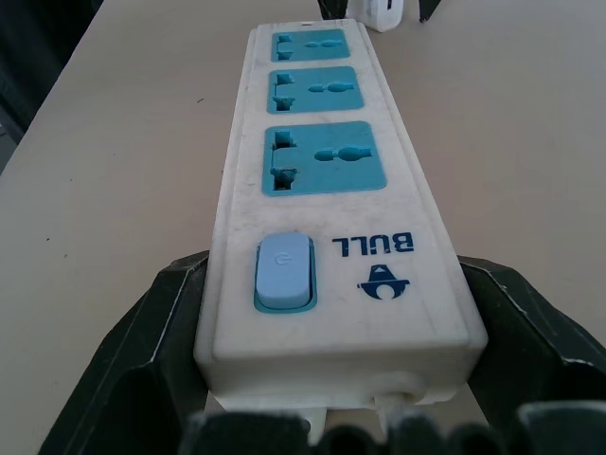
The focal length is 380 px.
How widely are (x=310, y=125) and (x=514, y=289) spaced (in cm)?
7.5

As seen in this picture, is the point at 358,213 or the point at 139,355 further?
the point at 358,213

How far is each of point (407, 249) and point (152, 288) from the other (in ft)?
0.174

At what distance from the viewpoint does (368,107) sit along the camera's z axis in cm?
12.3

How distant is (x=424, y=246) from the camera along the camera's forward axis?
81 mm

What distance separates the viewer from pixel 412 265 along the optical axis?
78 millimetres

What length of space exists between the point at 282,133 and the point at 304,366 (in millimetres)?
73

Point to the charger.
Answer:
[383, 10]

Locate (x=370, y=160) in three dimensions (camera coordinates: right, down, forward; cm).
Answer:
(2.0, -1.8, 10.3)

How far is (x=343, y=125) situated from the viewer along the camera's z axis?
0.383ft

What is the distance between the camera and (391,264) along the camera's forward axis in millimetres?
79

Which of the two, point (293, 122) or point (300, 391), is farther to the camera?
point (293, 122)

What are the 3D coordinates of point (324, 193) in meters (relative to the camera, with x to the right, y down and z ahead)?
(0.006, -0.008, 0.094)

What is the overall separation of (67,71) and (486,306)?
0.308m

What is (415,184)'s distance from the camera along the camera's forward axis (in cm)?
9.6

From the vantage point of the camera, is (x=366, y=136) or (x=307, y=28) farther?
(x=307, y=28)

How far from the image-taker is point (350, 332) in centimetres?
7.0

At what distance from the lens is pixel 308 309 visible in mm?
74
